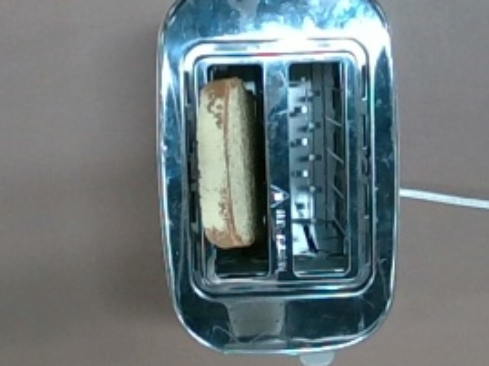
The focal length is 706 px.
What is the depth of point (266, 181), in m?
0.461
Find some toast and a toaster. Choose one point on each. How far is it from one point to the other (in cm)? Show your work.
Toast: at (230, 168), depth ≈ 44.6 cm
Toaster: at (275, 26), depth ≈ 44.1 cm
Difference in the image plane ≈ 9.3 cm
Depth difference = 44.6 - 44.1 = 0.5 cm
Straight-line distance = √(difference in the image plane² + depth difference²) = √(9.3² + 0.5²) = 9.3 cm
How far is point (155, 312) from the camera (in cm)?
64.5
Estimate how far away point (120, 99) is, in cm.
62.7
